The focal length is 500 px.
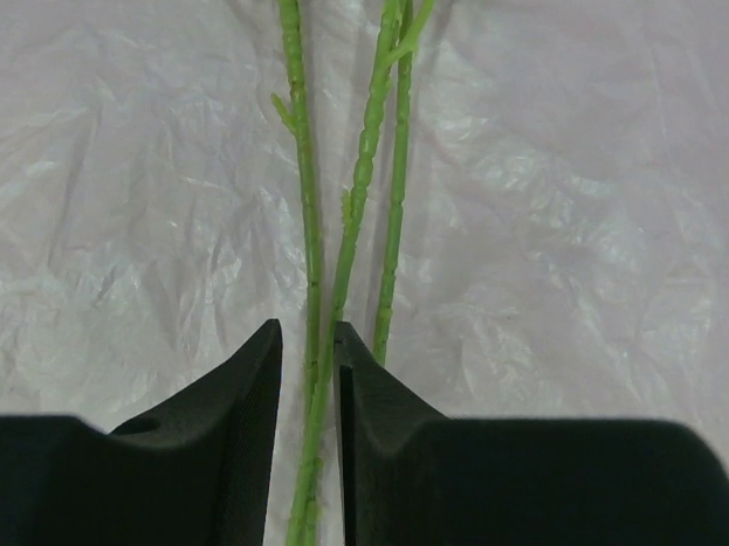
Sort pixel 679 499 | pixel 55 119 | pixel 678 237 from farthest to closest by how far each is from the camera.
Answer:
1. pixel 678 237
2. pixel 55 119
3. pixel 679 499

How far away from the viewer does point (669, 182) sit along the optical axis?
7.35 inches

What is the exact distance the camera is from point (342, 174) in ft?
0.576

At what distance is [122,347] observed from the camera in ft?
0.544

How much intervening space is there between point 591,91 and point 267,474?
16.9 centimetres

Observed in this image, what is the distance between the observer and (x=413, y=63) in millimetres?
179

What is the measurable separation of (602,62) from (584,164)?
38 mm

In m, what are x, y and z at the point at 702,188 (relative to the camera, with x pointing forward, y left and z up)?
(0.187, -0.121, 0.030)

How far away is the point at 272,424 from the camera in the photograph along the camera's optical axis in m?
0.121

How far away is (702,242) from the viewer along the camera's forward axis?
0.613 ft

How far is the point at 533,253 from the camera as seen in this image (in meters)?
0.184

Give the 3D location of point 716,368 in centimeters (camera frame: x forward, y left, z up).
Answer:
(18.7, -12.5, -3.4)

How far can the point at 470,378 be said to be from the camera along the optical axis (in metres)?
0.183

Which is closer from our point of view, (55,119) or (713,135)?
(55,119)

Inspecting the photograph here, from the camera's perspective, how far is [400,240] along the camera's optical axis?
0.587ft

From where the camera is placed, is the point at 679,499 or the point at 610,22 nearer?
the point at 679,499

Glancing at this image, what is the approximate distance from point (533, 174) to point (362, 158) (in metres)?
0.062

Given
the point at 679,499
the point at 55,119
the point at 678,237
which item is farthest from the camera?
the point at 678,237

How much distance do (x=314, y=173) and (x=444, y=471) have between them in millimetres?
151

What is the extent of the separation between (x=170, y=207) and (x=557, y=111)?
0.141 m

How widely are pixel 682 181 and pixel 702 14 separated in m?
0.062

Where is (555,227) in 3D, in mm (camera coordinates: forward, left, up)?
(184, -68, 16)
